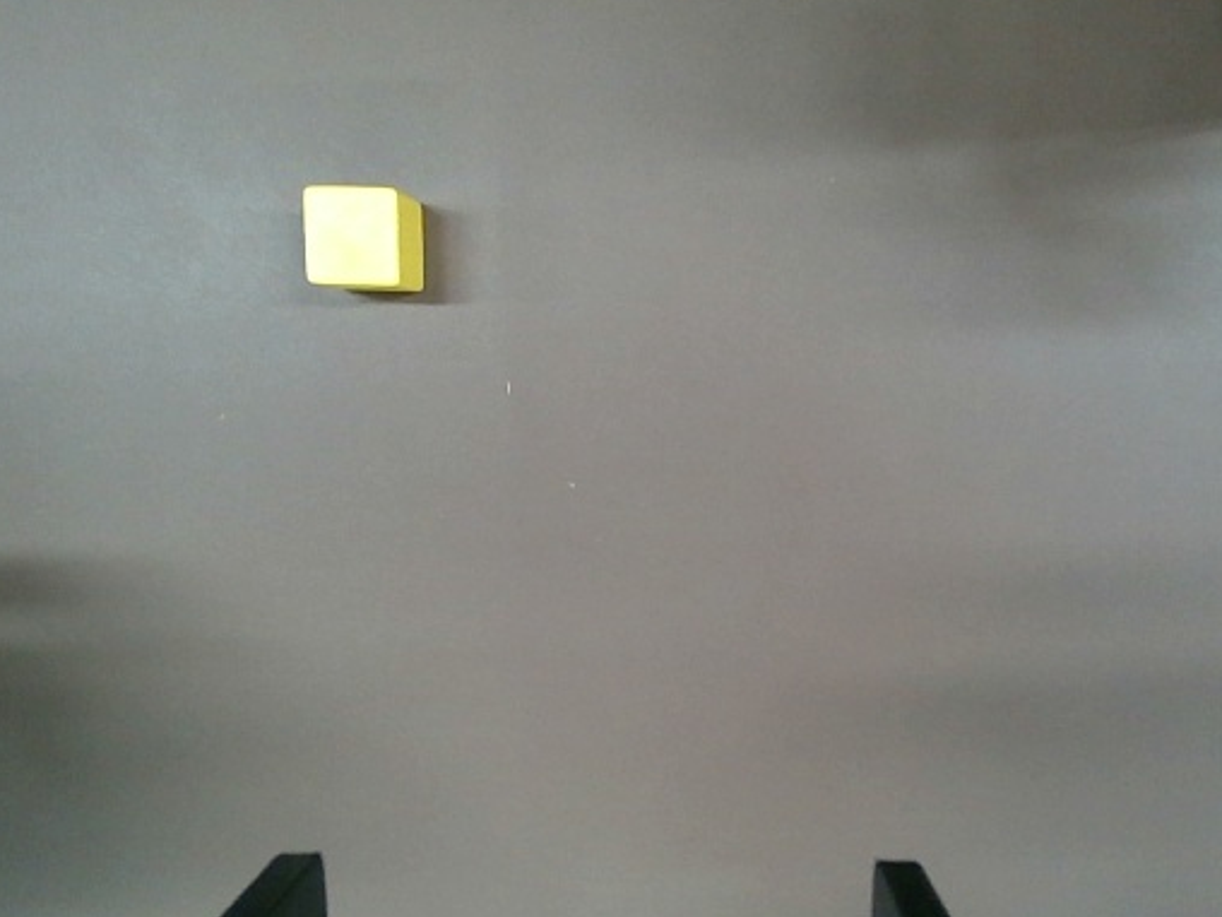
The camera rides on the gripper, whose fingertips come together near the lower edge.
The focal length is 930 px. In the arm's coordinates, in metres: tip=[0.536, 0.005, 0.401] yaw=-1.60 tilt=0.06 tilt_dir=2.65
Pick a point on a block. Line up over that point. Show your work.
Block: at (364, 237)
Where the gripper would land: (663, 531)
Gap right in the picture: about -0.153 m
Gap up in the picture: about 0.166 m
Picture right, in the arm's axes = (cos(yaw), sin(yaw)) = (cos(-1.60), sin(-1.60)) = (-0.029, -1.000)
Picture up, in the arm's axes = (-sin(yaw), cos(yaw)) = (1.000, -0.029)
Move = gap right * picture right + gap up * picture up = -0.153 * (-0.029, -1.000) + 0.166 * (1.000, -0.029) = (0.170, 0.148) m
Target = tip + move = (0.536, 0.005) + (0.170, 0.148) = (0.706, 0.153) m
Distance to move = sqrt(0.170^2 + 0.148^2) = 0.225 m
Lined up before moving (within 0.02 m)? 0.225 >= 0.02, so no
